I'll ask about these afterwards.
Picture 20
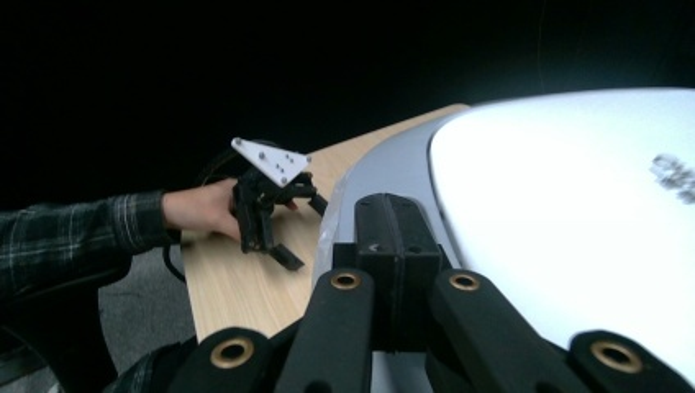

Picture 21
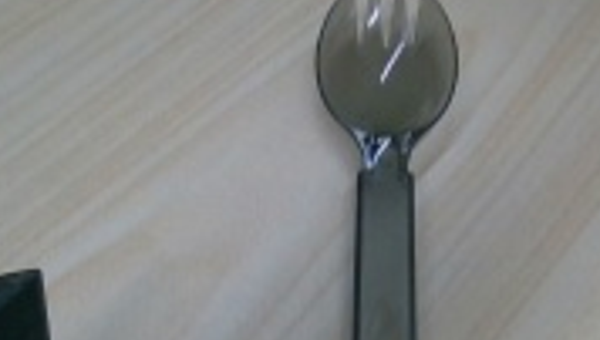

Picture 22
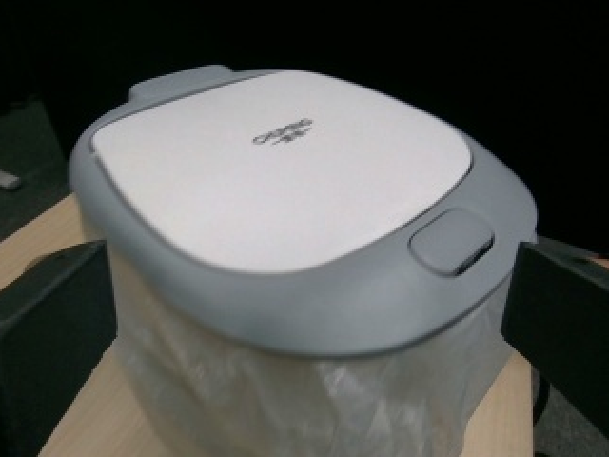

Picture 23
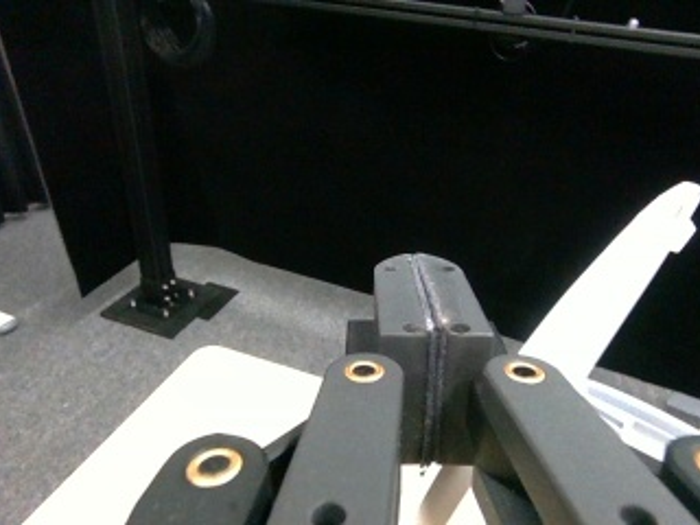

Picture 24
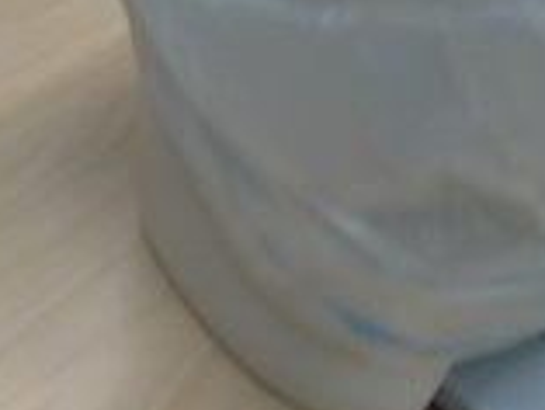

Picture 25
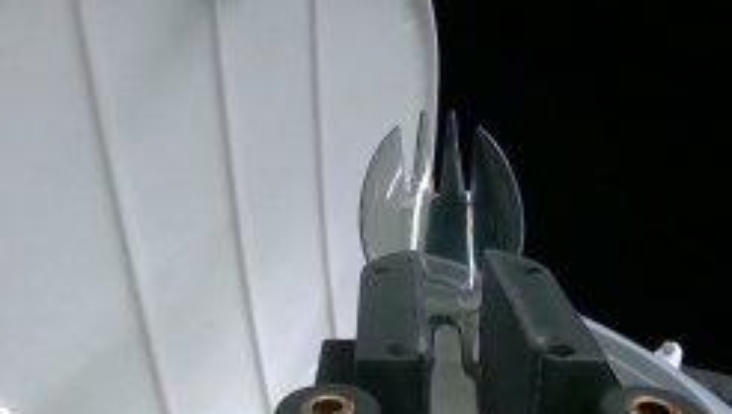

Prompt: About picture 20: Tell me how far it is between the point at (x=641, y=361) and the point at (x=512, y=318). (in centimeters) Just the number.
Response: 1.8

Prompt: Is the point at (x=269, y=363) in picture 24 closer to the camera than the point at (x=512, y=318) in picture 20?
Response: no

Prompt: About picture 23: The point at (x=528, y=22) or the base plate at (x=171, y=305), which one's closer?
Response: point at (x=528, y=22)

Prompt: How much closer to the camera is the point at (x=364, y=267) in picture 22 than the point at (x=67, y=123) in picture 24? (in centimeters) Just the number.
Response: 25.8

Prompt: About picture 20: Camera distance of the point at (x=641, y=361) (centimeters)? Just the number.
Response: 5.4

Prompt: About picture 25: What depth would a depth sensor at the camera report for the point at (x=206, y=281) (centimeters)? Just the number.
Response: 17.5

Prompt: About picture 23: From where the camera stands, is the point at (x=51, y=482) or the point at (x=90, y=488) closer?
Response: point at (x=90, y=488)

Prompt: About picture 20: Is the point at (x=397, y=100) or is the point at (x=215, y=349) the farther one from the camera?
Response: point at (x=397, y=100)

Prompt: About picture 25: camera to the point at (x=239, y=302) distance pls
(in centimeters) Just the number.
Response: 18.5

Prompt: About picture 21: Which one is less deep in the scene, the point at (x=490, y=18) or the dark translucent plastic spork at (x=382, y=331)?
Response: dark translucent plastic spork at (x=382, y=331)

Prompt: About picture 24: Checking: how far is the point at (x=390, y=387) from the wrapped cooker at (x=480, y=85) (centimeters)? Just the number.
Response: 12.8

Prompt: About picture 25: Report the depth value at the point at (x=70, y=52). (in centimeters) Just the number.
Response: 13.2

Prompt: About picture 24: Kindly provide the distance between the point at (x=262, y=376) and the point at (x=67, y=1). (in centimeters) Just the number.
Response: 34.6

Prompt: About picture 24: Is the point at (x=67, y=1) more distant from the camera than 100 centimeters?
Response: no

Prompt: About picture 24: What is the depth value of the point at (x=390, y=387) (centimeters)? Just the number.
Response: 26.3

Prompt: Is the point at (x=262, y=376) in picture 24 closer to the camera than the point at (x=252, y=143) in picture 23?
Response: yes

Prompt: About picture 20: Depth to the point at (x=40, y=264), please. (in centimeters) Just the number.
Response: 38.1

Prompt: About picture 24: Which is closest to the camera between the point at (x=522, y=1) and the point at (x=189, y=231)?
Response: point at (x=522, y=1)

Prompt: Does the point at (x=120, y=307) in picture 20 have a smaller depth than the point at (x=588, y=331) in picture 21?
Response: no

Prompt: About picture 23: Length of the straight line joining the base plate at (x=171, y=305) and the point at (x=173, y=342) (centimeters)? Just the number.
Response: 16.4

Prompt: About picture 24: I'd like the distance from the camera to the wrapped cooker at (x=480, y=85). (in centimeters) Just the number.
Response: 17.0

